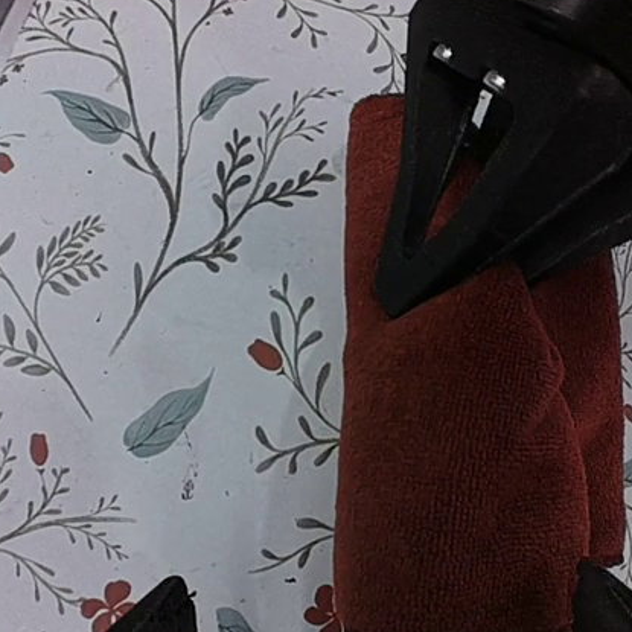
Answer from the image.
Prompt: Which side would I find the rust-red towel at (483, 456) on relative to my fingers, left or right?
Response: Right.

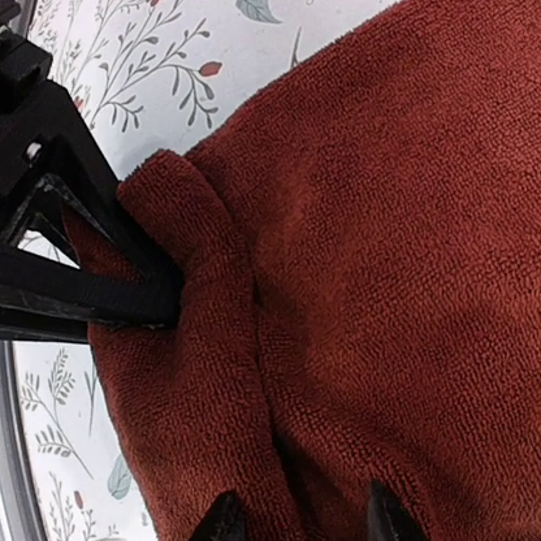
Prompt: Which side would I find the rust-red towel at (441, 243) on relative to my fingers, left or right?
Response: Right.

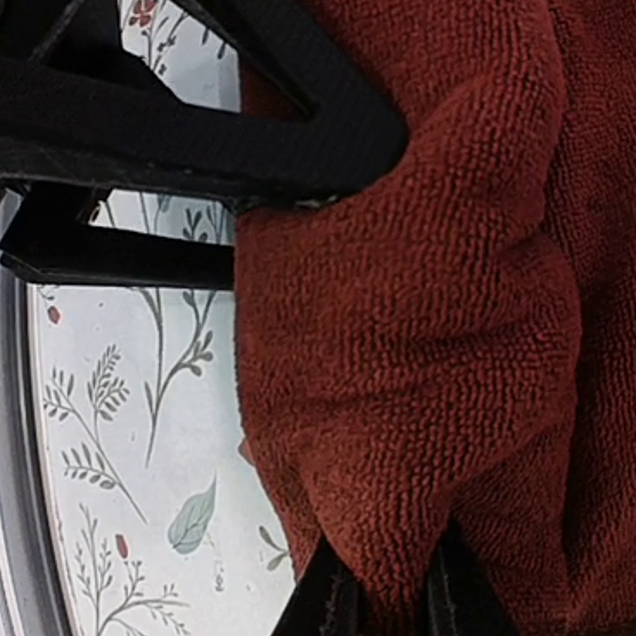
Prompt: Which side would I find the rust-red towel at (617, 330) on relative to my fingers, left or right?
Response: Right.

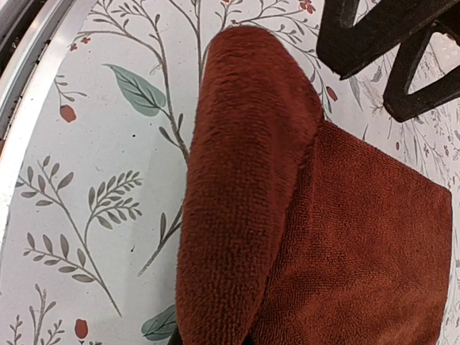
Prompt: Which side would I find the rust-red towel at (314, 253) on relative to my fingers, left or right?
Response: Right.

